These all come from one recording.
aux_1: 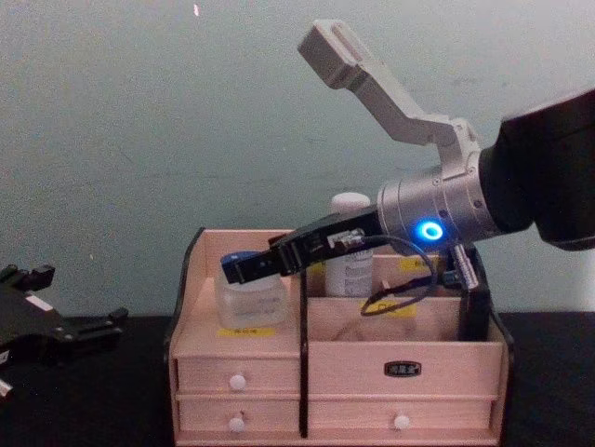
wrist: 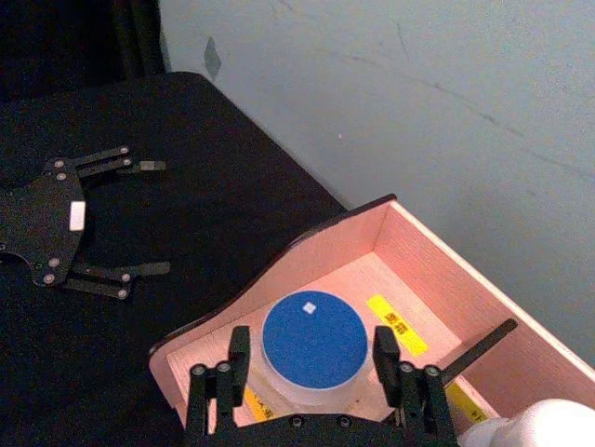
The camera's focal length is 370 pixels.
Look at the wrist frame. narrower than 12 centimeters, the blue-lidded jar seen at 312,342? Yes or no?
yes
